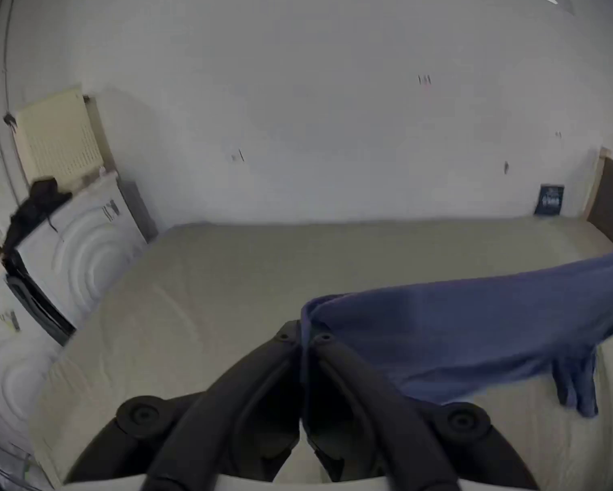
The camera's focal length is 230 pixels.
Input: What's the camera's distance to the spot at pixel 254,200, in centimetres?
Output: 84.5 cm
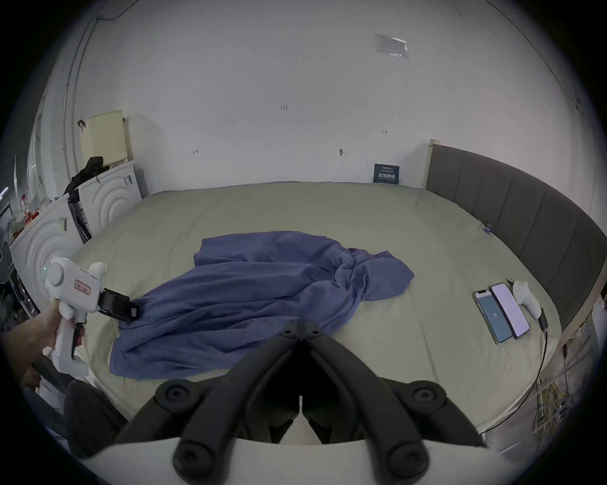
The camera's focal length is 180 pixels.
Input: What's the camera's distance to the spot at pixel 324,167, in centimetres?
Output: 104.4 cm
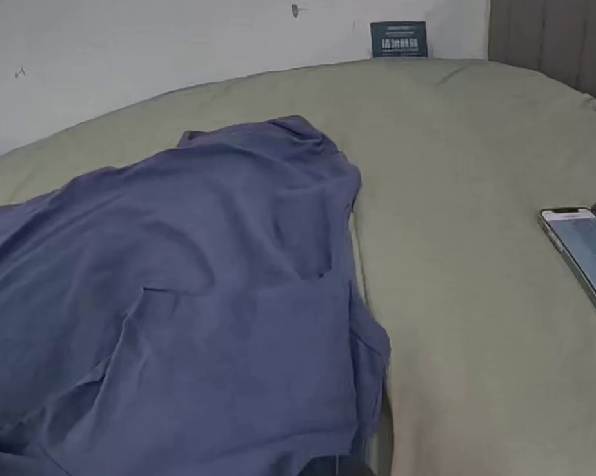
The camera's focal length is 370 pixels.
Input: What's the camera's distance to the spot at pixel 168,421, in centimetres?
Output: 17.8 cm
